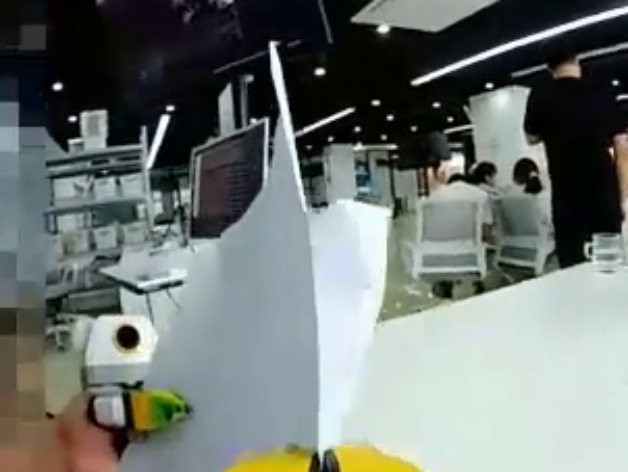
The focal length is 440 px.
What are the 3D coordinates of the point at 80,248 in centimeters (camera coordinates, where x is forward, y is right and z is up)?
(426.6, -253.2, -11.7)

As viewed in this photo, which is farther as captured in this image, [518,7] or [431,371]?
[518,7]

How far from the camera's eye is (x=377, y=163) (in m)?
5.013

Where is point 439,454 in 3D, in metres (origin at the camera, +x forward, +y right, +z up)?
(0.349, 0.113, -0.197)

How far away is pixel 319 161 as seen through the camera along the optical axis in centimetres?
511.5

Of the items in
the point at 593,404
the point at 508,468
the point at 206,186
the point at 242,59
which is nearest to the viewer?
the point at 508,468

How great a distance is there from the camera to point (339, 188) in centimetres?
505.4

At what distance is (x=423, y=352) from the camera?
0.609 m

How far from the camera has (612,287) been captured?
74.9 centimetres

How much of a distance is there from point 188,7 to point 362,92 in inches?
180.53

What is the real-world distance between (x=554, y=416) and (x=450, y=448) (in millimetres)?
118

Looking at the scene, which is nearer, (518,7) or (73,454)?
(73,454)

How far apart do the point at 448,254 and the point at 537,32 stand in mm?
2930

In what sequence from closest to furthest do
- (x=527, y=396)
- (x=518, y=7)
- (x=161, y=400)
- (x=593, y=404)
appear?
(x=161, y=400) → (x=593, y=404) → (x=527, y=396) → (x=518, y=7)

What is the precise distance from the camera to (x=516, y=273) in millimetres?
2801

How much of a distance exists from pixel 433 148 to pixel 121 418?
4762 mm

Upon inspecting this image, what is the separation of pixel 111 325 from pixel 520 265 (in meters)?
2.892

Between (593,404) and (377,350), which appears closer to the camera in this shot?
(593,404)

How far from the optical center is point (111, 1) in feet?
2.961

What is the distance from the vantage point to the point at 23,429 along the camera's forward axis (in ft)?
1.085

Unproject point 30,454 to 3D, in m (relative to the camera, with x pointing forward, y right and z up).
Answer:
(0.316, -0.274, -0.206)

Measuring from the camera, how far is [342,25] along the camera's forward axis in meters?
3.835

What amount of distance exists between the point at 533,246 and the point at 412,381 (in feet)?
8.438
